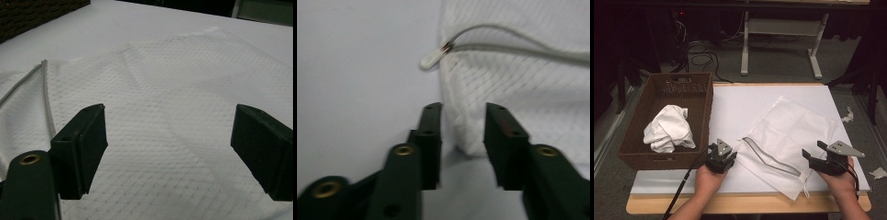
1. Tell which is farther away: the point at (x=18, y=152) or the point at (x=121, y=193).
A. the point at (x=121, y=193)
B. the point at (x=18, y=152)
B
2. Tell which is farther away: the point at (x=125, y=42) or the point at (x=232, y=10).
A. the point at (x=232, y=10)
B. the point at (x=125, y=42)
A
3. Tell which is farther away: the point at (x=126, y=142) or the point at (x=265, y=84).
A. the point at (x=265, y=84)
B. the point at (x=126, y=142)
A
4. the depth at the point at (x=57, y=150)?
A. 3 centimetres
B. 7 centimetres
B
